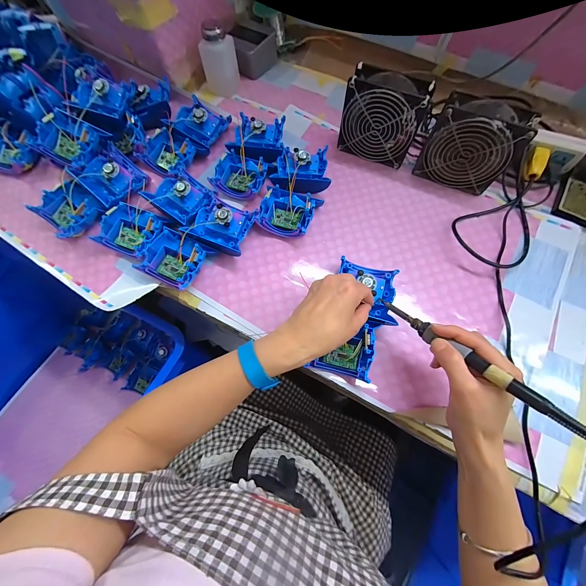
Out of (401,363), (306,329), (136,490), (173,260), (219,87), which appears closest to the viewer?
(136,490)

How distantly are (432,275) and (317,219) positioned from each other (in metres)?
0.199

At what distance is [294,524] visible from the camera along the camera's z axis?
214 millimetres

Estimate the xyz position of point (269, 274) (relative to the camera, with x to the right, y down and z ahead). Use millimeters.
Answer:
(-36, -28, 397)

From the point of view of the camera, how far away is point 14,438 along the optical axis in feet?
2.211

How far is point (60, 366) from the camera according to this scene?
0.725 metres

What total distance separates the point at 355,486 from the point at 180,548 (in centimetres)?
38.3

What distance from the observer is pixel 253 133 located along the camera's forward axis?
44.9 centimetres

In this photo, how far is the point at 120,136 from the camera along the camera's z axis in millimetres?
449

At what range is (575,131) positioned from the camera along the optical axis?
48.3 cm

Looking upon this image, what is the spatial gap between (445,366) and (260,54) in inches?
25.56

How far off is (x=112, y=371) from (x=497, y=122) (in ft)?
3.186

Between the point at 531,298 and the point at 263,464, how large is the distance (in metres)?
0.453

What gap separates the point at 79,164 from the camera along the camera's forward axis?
0.411m

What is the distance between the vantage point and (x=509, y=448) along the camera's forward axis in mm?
321

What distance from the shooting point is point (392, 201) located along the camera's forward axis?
1.445ft

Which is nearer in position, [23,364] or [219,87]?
[219,87]

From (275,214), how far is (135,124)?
282 mm

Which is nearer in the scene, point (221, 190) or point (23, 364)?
point (221, 190)

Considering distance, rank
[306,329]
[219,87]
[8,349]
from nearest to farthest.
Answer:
[306,329] < [219,87] < [8,349]

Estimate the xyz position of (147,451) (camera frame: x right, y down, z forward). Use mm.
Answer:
(-140, 152, 251)

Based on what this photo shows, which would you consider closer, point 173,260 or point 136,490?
point 136,490

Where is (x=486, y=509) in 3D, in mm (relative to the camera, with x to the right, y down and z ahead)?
(183, 205, 247)
